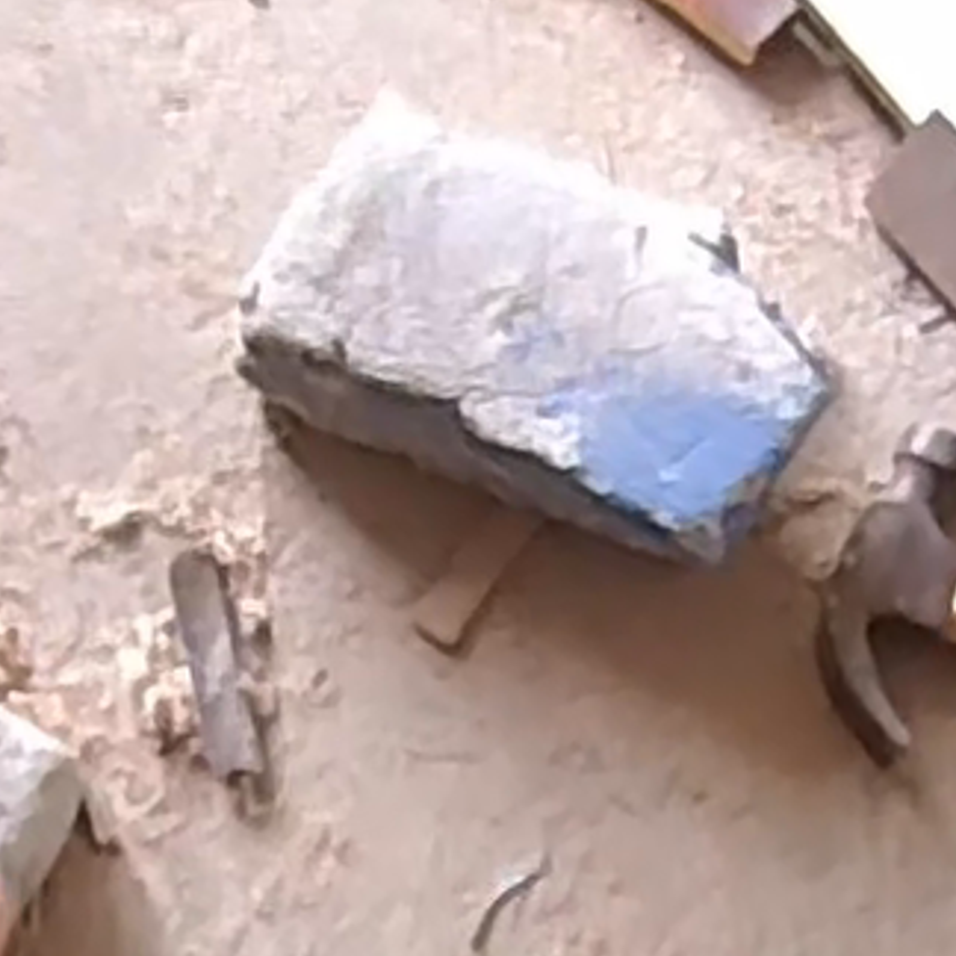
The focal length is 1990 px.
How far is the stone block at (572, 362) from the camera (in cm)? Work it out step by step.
Edges: (274, 228), (806, 437)
True size ≈ 21.9 cm
Size in the image = √((806 − 274)² + (437 − 228)²) = 572 px
Depth = focal length × true size / size in the image = 1990 × 21.9 / 572 = 76.2 cm
